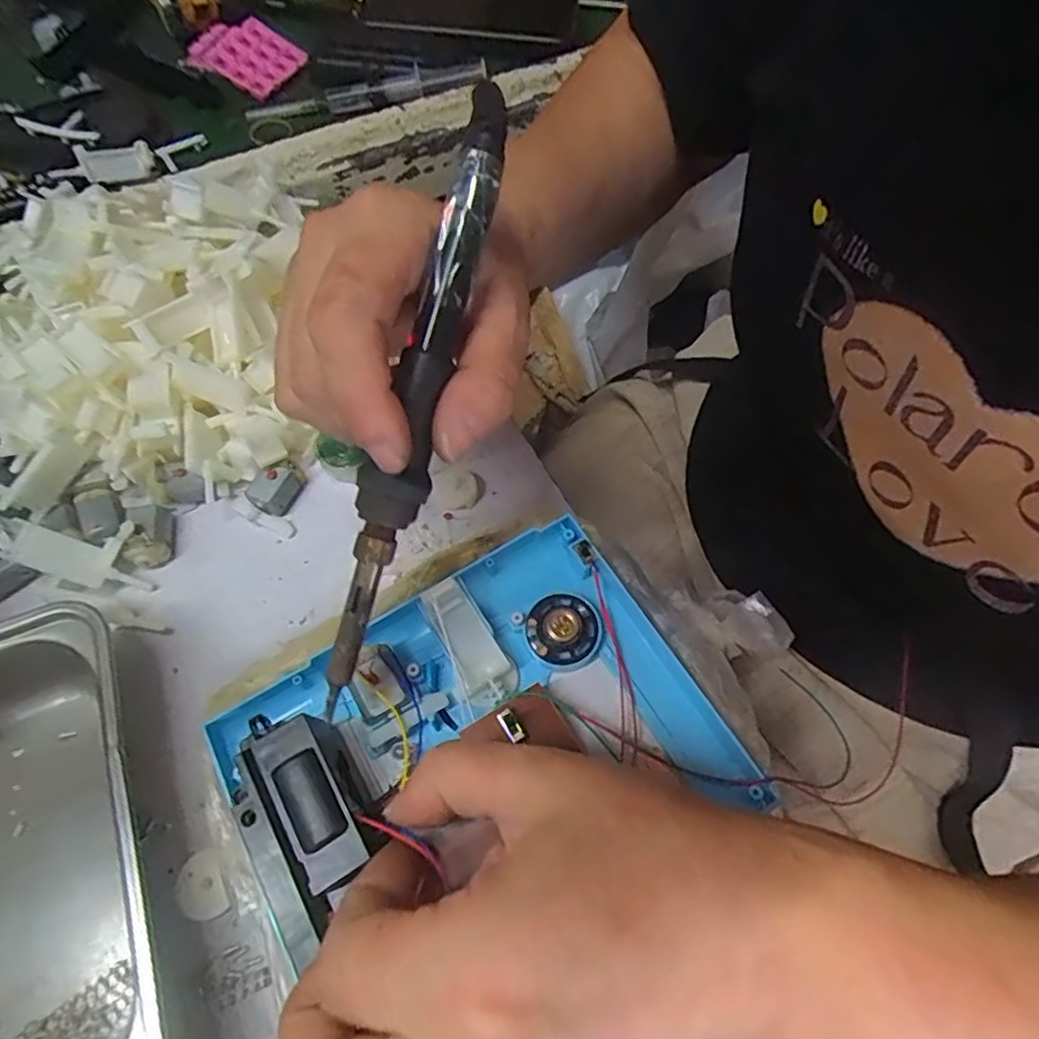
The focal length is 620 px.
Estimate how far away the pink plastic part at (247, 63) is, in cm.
47.4
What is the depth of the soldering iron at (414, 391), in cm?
19.6
